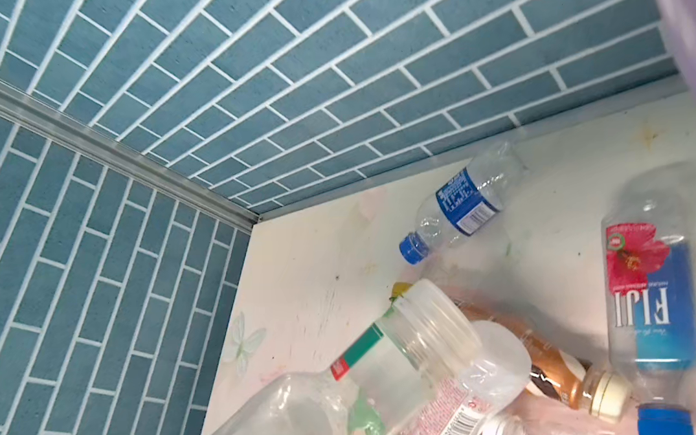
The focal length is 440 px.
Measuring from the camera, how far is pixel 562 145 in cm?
44.5

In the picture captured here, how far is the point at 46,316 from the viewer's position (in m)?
0.647

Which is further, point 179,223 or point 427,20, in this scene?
point 179,223

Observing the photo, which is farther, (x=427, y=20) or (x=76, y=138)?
(x=76, y=138)

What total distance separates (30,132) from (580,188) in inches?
29.43

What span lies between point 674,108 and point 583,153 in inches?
3.05

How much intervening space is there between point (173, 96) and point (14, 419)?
46.4cm

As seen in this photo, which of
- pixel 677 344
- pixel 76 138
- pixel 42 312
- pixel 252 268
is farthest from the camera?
pixel 252 268

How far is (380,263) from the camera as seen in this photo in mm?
566

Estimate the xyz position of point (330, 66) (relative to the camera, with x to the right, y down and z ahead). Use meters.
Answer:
(-0.018, -0.151, 0.495)

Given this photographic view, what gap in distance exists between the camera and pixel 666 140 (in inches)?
14.82

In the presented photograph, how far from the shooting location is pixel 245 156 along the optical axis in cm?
70.9

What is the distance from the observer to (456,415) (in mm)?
321

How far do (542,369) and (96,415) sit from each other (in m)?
0.653

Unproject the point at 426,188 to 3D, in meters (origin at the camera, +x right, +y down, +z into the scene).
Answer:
(0.102, -0.032, 0.559)

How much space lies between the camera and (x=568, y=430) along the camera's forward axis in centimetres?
33.5

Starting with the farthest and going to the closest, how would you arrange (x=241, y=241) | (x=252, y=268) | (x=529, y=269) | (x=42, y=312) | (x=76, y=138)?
(x=241, y=241), (x=252, y=268), (x=76, y=138), (x=42, y=312), (x=529, y=269)

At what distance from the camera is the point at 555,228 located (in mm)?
415

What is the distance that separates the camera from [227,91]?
0.570 meters

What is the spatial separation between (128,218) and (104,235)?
47mm

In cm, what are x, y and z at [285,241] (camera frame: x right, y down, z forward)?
(-10.4, 4.3, 75.1)

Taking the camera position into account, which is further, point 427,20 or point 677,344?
point 427,20

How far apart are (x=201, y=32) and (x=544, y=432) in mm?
493
